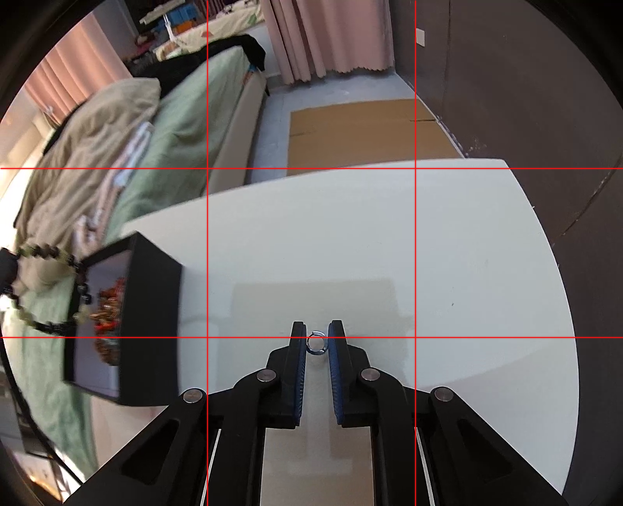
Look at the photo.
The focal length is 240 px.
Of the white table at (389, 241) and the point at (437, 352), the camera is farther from the white table at (389, 241).
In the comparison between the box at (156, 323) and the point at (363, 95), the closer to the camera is the box at (156, 323).
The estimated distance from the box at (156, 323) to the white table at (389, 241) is 6.8 in.
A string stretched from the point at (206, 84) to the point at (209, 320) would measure 27.2 in.
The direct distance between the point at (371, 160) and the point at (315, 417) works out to 33.1 in.
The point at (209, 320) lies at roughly 6.3 in from the camera.
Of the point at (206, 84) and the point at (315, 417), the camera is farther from the point at (206, 84).
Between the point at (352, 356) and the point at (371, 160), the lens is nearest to the point at (352, 356).
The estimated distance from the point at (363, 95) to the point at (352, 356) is 53.0 in.
